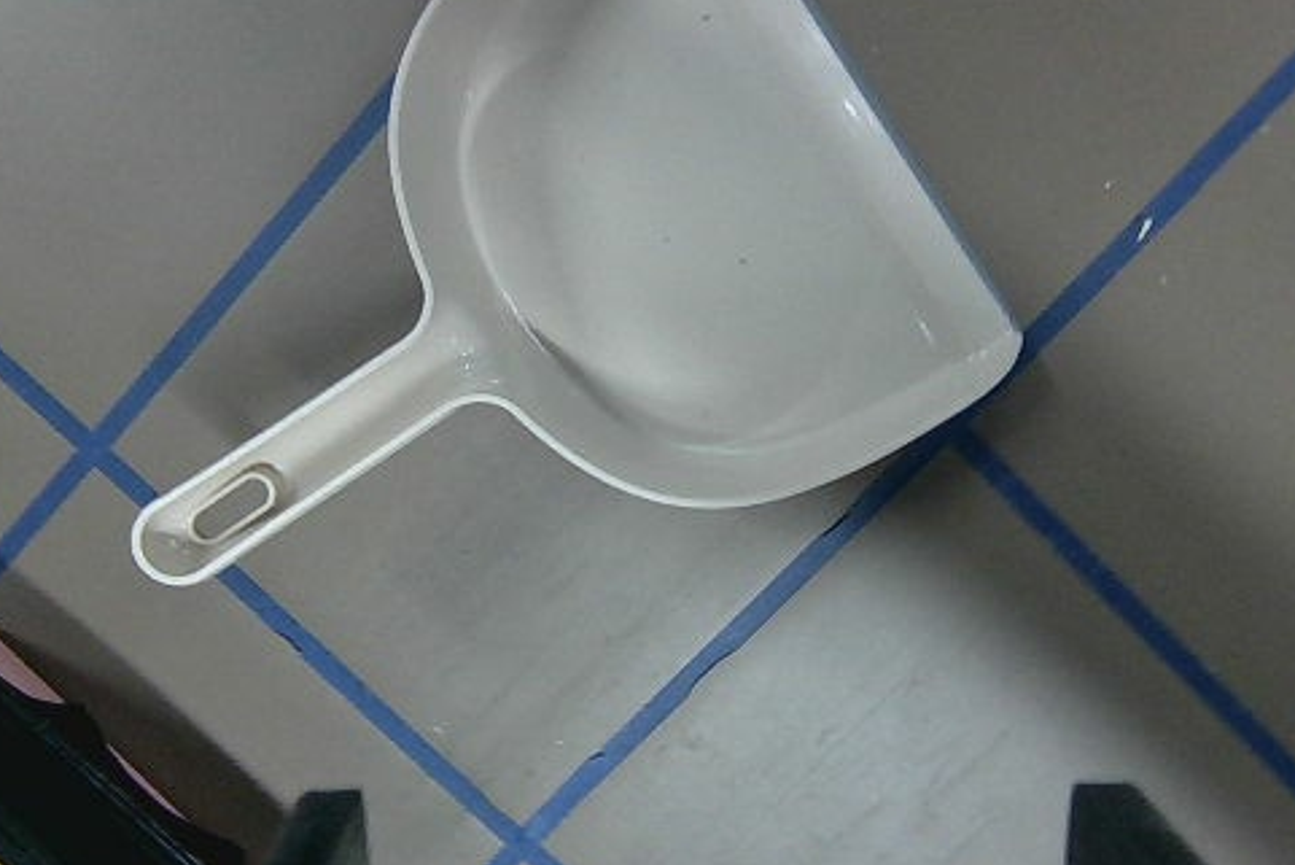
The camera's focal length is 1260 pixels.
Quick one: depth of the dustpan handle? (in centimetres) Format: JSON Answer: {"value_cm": 42.1}
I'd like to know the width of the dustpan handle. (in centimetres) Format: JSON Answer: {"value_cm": 2.9}
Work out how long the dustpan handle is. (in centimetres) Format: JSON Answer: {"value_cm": 12.9}
